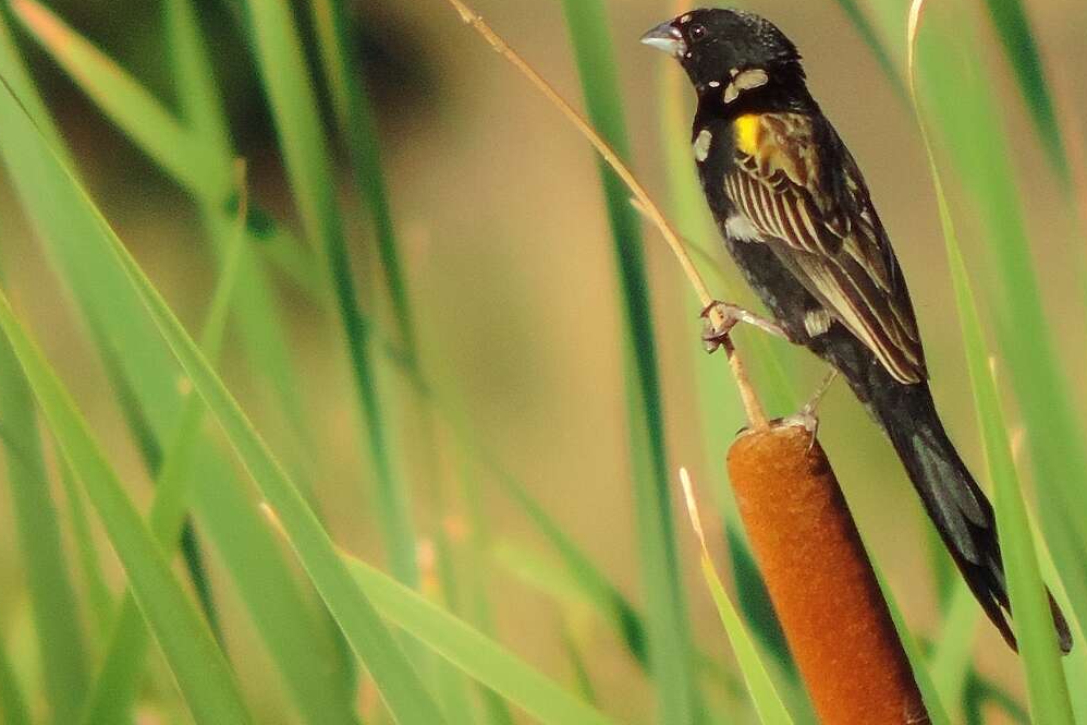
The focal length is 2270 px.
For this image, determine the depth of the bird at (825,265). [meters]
approximately 0.496 meters
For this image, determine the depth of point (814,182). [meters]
approximately 0.518 meters
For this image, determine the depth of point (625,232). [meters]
approximately 0.435 meters
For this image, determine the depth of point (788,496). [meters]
approximately 0.398 meters
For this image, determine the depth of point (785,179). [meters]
approximately 0.519 meters
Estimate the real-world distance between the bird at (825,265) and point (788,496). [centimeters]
approximately 10.7 centimeters
